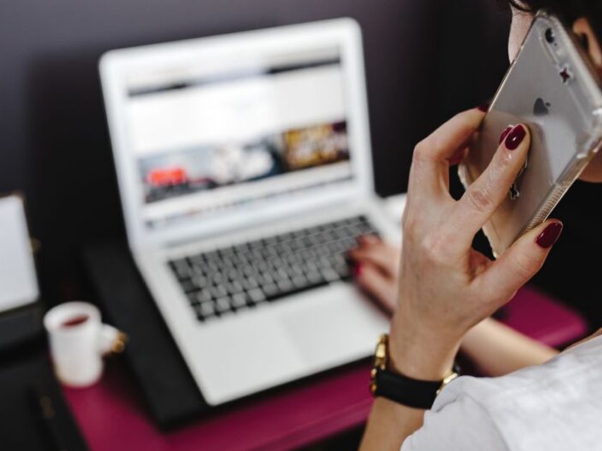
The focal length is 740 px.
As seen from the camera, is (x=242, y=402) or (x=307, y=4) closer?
(x=242, y=402)

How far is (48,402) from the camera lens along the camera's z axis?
89 centimetres

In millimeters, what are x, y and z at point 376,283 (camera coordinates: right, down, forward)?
(105, 81, 1032)

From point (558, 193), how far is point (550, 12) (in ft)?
0.38

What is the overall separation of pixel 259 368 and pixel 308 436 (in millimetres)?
101

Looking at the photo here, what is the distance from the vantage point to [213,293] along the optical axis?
1.03 m

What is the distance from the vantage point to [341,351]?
0.96 metres

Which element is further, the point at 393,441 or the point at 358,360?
the point at 358,360

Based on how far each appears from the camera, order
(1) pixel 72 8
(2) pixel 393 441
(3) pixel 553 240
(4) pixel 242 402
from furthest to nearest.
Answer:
(1) pixel 72 8 > (4) pixel 242 402 > (2) pixel 393 441 > (3) pixel 553 240

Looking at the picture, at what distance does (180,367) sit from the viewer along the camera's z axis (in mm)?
921

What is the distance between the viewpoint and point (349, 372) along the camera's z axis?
0.96 meters

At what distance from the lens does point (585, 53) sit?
46cm

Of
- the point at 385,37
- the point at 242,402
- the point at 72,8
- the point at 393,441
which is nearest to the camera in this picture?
the point at 393,441

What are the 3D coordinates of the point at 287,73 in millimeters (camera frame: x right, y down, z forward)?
(-22, -238, 1155)

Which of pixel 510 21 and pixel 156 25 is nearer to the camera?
pixel 510 21

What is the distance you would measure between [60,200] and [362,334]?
1.78 feet

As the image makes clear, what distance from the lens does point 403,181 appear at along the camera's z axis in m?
1.47

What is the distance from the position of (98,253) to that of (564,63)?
83cm

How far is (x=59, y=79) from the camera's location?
3.62ft

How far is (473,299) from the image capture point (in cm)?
58

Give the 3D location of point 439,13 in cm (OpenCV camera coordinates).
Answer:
(25, -39, 136)

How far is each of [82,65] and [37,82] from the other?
0.23 feet
